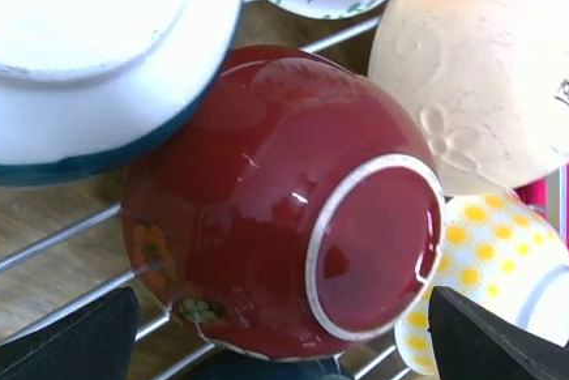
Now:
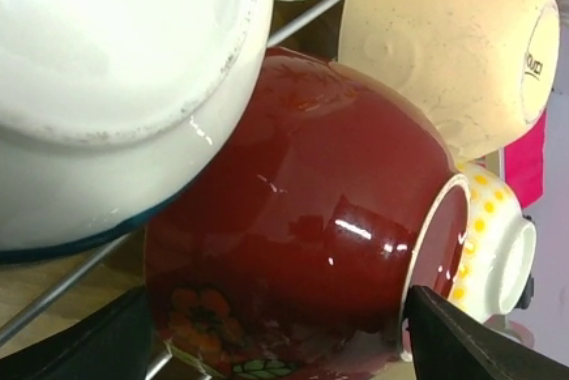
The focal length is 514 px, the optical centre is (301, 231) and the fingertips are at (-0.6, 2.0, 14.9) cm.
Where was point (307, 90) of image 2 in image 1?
[313, 87]
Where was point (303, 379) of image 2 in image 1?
[267, 342]
